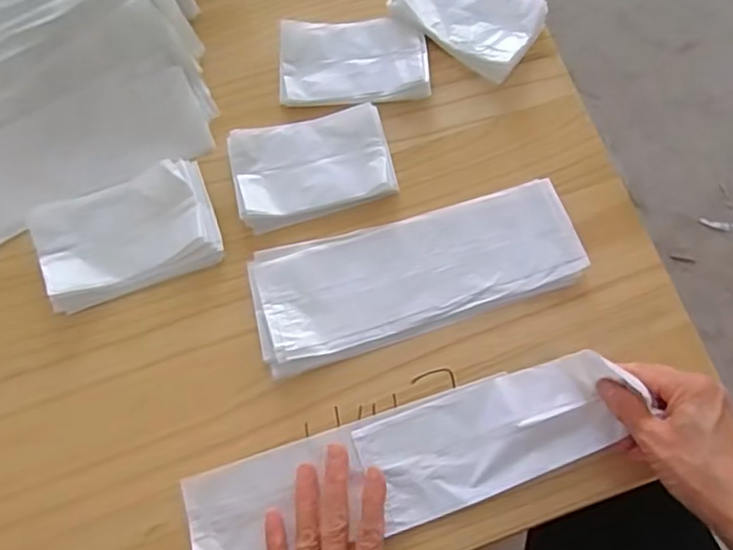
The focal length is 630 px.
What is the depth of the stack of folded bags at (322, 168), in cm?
52.9
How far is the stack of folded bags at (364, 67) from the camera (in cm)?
56.7
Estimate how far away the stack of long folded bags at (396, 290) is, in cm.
50.4
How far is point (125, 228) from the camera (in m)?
0.492
